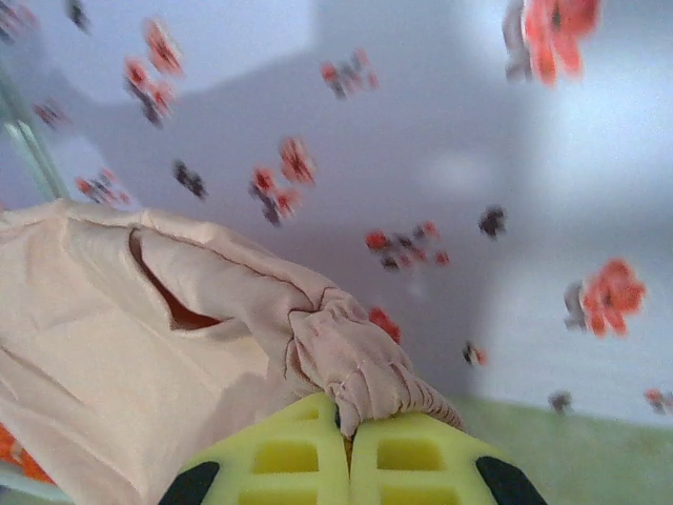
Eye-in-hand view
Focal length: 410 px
**Question:** From the camera's viewpoint, is the spot at column 66, row 140 closer in than the spot at column 546, row 342?
**Answer:** no

**Question:** am i right that the spot at column 558, row 410 is further from camera than the spot at column 387, row 457
**Answer:** yes

**Question:** I want to know how far the spot at column 545, row 307 is from the spot at column 558, row 410. Give it in cm.
**Answer:** 19.9 cm

**Question:** Range to the spot at column 554, row 302, in cm?
**Answer:** 54.9 cm

**Question:** What is the distance between the camera and the spot at column 555, row 67, in cm?
**Answer:** 41.9 cm

**Question:** What's the camera's distance to the spot at column 545, row 307, in cm?
**Answer:** 55.8 cm

**Question:** Now find how far the spot at column 546, row 342 is from the spot at column 66, row 140. Give it in cm.
**Answer:** 86.0 cm

